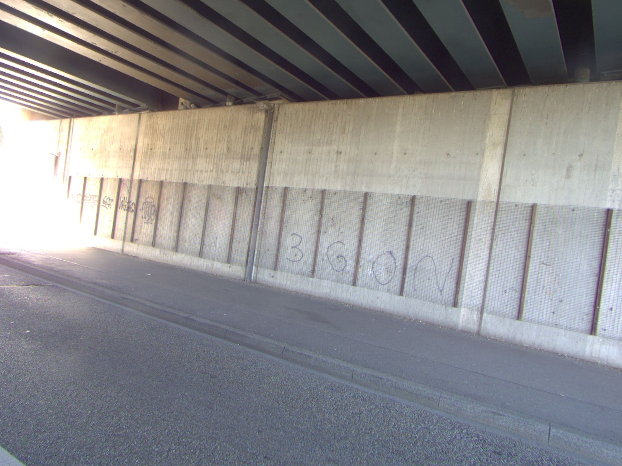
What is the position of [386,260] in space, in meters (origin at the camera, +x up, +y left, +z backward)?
(-0.56, -1.59, -8.16)

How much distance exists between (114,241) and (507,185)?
1183 centimetres

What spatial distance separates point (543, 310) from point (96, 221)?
1350 cm

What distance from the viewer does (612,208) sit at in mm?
6387

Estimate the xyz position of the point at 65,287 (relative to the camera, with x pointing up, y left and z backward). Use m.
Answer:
(-1.04, 4.89, -7.49)

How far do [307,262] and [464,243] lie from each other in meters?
3.48

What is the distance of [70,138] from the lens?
14791 millimetres

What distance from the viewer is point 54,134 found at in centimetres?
1532

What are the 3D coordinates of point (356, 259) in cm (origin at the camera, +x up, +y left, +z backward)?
(-57, -100, -846)

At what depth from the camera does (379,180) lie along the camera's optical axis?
8371 millimetres

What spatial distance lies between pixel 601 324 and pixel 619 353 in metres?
0.46

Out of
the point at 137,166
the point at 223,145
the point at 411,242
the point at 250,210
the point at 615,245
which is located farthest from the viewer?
the point at 137,166

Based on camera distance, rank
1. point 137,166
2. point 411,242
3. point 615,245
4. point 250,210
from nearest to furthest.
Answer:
1. point 615,245
2. point 411,242
3. point 250,210
4. point 137,166

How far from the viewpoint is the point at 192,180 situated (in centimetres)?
1121

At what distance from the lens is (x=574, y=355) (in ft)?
21.2

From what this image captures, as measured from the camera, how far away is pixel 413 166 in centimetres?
805

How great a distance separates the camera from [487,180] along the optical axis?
736cm

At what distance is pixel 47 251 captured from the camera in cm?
1102

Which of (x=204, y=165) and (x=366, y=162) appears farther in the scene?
(x=204, y=165)

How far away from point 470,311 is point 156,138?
10.3m

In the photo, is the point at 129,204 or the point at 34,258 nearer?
the point at 34,258

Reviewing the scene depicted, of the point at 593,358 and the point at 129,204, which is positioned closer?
the point at 593,358

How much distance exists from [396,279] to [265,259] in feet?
11.1
